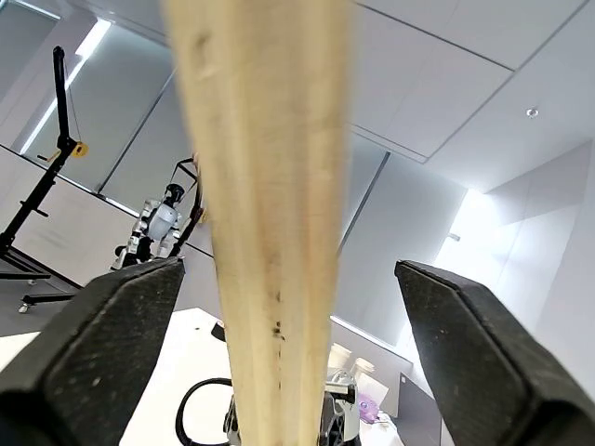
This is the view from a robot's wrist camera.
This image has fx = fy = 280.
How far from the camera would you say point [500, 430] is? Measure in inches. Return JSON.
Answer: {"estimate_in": 2.1}
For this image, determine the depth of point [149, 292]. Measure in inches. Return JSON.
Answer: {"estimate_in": 3.0}
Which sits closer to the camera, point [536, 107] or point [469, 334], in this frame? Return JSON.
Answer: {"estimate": "point [469, 334]"}
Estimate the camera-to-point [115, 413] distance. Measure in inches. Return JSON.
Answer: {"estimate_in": 2.4}
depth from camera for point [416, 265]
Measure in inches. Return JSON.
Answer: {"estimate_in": 3.6}
